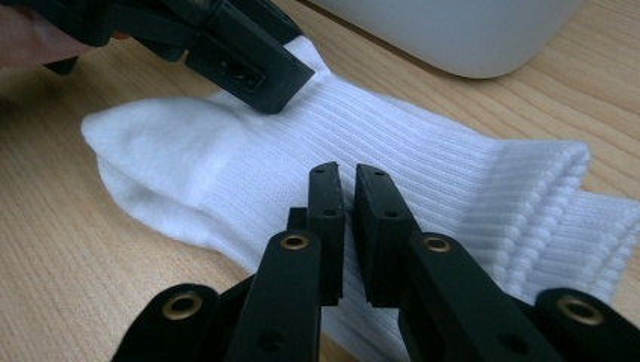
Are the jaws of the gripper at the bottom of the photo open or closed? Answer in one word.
Open

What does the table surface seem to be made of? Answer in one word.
Wood

Measure the straight-line distance from the sock located at (421, 174) to the spot at (621, 32).
~14.5 cm

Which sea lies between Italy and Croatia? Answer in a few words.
The Adriatic Sea

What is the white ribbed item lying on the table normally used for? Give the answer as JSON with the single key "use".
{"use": "wearing on the feet"}

